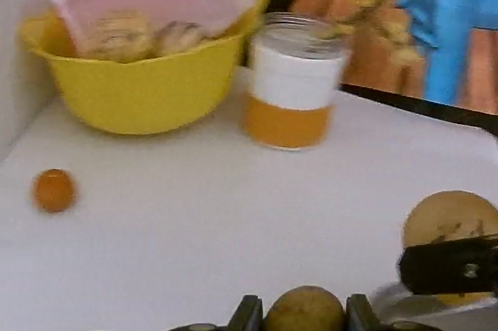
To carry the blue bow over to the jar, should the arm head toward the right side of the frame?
no
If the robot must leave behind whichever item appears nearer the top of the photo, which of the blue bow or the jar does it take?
the jar
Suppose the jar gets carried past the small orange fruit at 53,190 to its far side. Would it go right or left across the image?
left
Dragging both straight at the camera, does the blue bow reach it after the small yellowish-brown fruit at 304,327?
yes
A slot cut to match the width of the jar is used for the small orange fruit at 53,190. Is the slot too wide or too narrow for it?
too wide
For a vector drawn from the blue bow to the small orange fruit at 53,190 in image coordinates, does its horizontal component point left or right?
left
